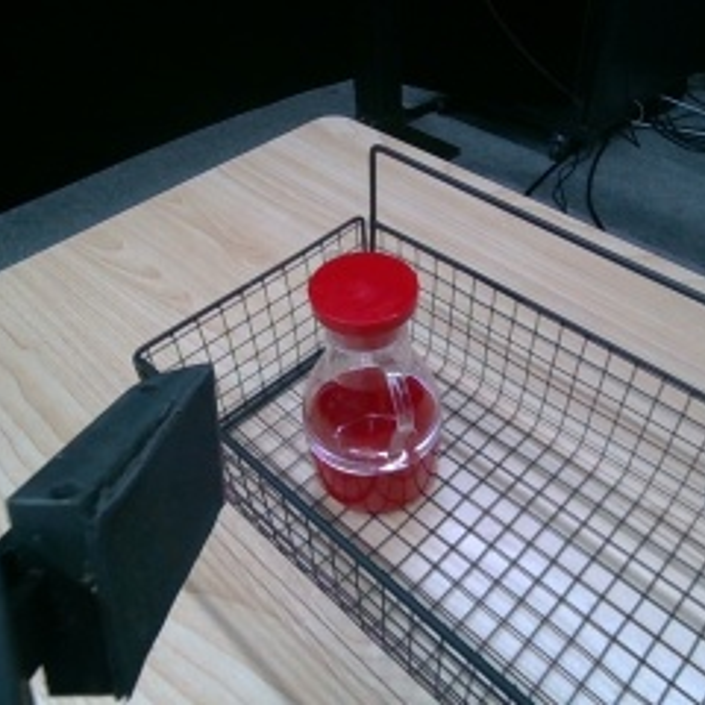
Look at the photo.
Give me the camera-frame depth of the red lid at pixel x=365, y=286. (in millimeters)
246 mm.
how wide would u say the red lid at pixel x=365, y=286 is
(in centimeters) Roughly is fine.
4 cm.
